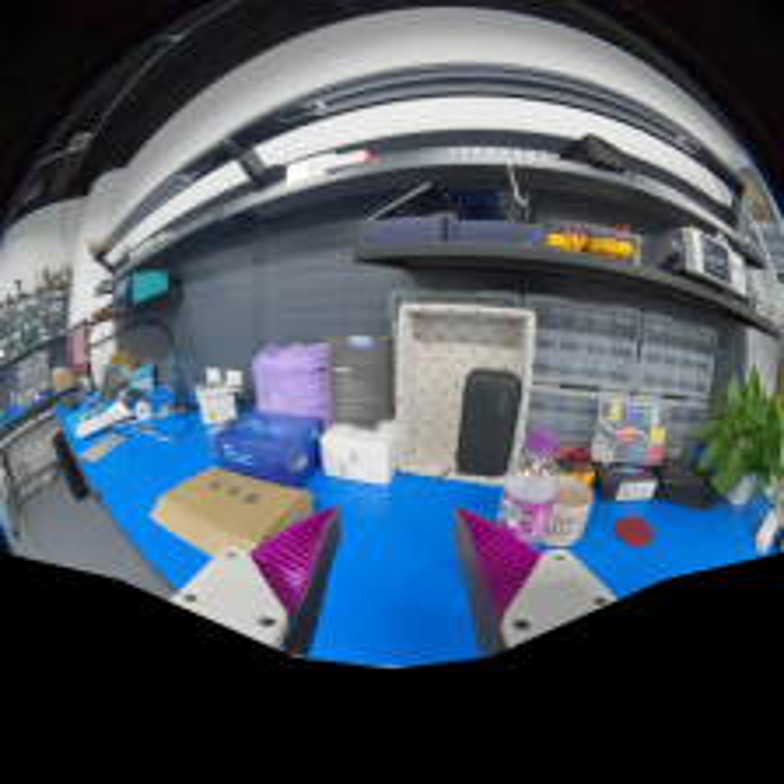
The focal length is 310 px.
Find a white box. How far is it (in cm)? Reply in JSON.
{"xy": [355, 453], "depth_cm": 60.2}
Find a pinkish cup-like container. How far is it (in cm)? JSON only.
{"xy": [565, 519], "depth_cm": 36.6}
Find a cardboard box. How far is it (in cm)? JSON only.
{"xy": [229, 505], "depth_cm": 40.5}
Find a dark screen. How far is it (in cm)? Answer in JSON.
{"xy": [488, 421], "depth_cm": 55.8}
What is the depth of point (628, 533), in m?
0.368
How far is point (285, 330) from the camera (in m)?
0.964
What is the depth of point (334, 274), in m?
0.855
